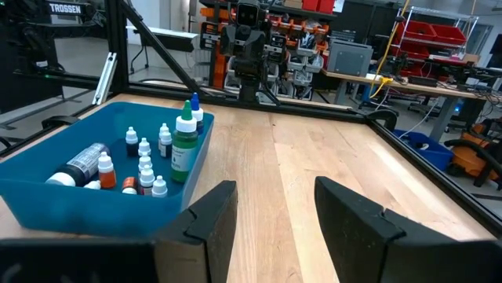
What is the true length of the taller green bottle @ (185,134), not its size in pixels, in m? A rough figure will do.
0.12 metres

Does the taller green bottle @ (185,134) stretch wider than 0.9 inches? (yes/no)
Yes

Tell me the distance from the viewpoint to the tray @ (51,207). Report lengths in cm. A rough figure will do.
23 centimetres

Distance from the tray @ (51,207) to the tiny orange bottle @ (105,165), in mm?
86 millimetres

